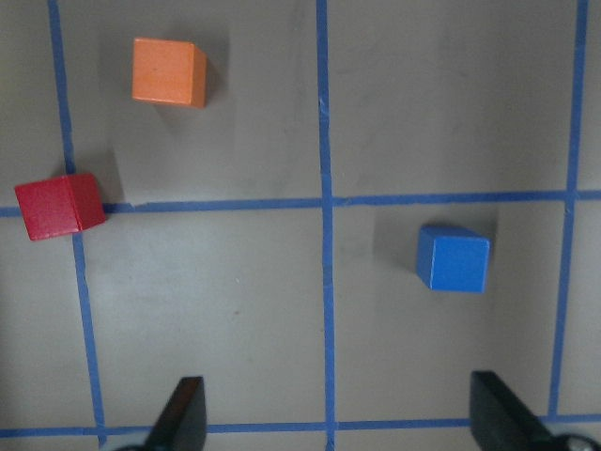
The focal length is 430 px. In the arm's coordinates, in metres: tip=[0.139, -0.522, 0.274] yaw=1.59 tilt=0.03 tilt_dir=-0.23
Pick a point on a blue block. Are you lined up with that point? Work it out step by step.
Blue block: at (454, 254)
Spot straight below the gripper: (317, 250)
Offset right in the image ≈ 0.119 m
Offset up in the image ≈ 0.005 m
Image right, in the arm's axes = (cos(yaw), sin(yaw)) = (cos(1.59), sin(1.59)) = (-0.019, 1.000)
Image up, in the arm's axes = (-sin(yaw), cos(yaw)) = (-1.000, -0.019)
Move = offset right * image right + offset up * image up = 0.119 * (-0.019, 1.000) + 0.005 * (-1.000, -0.019) = (-0.007, 0.119) m
New position = tip + move = (0.139, -0.522) + (-0.007, 0.119) = (0.132, -0.403) m
Length of the move = sqrt((-0.007)^2 + 0.119^2) = 0.119 m
Lined up (within 0.02 m)? 0.119 >= 0.02, so no
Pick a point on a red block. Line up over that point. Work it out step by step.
Red block: at (61, 206)
Spot straight below the gripper: (317, 250)
Offset right in the image ≈ -0.221 m
Offset up in the image ≈ 0.053 m
Image right, in the arm's axes = (cos(yaw), sin(yaw)) = (cos(1.59), sin(1.59)) = (-0.019, 1.000)
Image up, in the arm's axes = (-sin(yaw), cos(yaw)) = (-1.000, -0.019)
Move = offset right * image right + offset up * image up = -0.221 * (-0.019, 1.000) + 0.053 * (-1.000, -0.019) = (-0.049, -0.222) m
New position = tip + move = (0.139, -0.522) + (-0.049, -0.222) = (0.090, -0.744) m
Length of the move = sqrt((-0.049)^2 + (-0.222)^2) = 0.227 m
Lined up before moving (within 0.02 m)? 0.227 >= 0.02, so no
